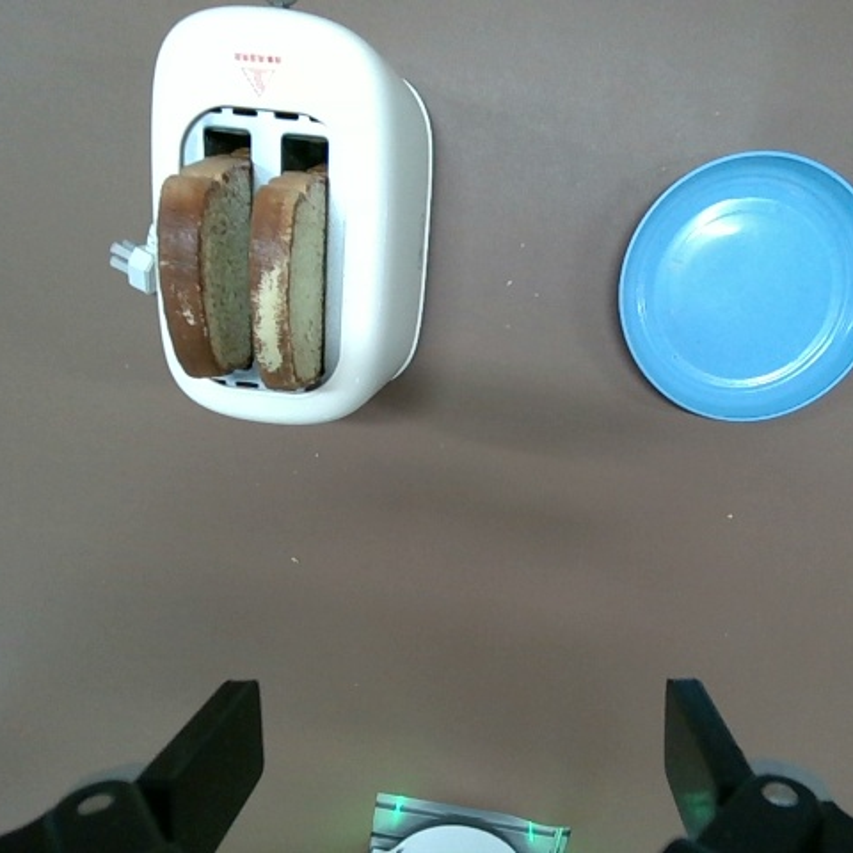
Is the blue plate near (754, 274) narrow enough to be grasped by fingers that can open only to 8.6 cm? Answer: No
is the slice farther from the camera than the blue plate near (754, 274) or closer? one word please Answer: closer
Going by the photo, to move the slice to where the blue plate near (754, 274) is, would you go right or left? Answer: right
